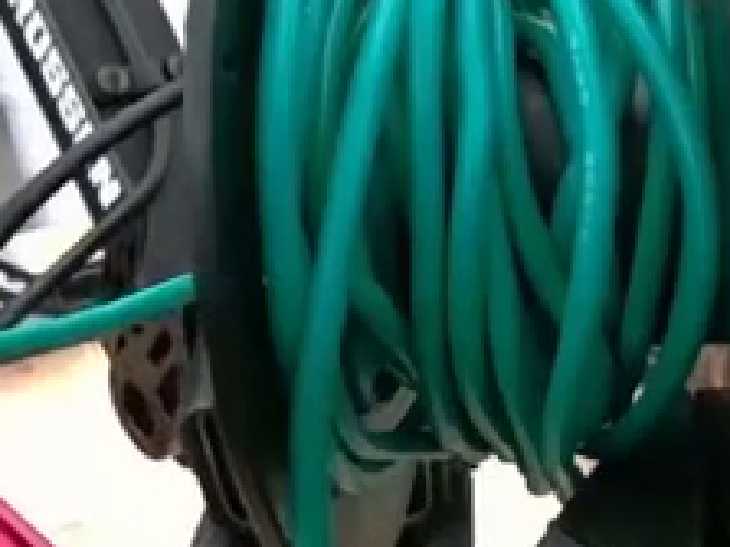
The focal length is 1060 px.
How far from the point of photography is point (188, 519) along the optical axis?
57.1cm

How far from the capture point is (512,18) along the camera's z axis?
3.76 inches

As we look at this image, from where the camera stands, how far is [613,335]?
0.092m

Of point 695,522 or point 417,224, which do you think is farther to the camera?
point 417,224

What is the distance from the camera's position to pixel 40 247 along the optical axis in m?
0.833

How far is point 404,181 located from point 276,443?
1.00 inches

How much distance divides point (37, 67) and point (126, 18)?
0.032 meters

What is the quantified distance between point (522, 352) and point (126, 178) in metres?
0.278

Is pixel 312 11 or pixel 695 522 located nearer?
pixel 695 522

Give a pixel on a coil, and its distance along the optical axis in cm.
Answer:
(489, 158), 9.0 cm

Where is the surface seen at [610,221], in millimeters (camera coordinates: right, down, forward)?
(21, -4, 89)

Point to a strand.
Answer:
(14, 335)

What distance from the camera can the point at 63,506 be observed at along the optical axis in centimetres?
58.7

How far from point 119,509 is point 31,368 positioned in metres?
0.155

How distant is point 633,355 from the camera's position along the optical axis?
91 millimetres

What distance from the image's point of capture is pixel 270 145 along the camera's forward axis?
9.2 cm

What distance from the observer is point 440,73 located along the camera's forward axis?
0.092 meters

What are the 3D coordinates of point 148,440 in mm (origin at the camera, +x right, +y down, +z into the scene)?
(-64, 52, 354)
